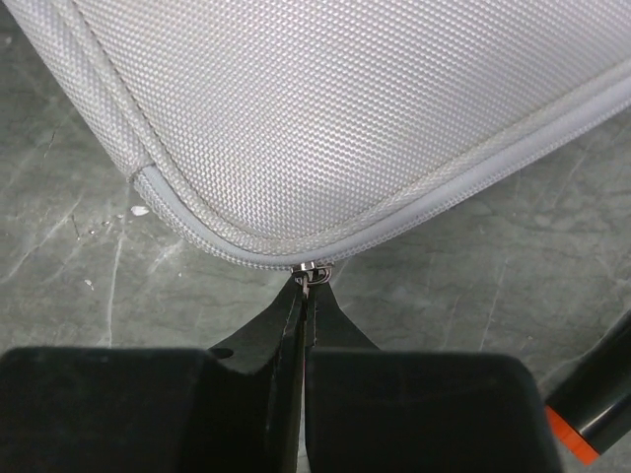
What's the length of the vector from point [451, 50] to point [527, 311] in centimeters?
That's roughly 18 centimeters.
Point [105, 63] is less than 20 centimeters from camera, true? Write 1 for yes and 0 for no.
1
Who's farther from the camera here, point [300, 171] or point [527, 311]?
It would be point [527, 311].
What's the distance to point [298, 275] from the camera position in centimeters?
Roughly 13 centimeters from the viewpoint.
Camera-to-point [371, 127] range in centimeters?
About 11 centimeters.
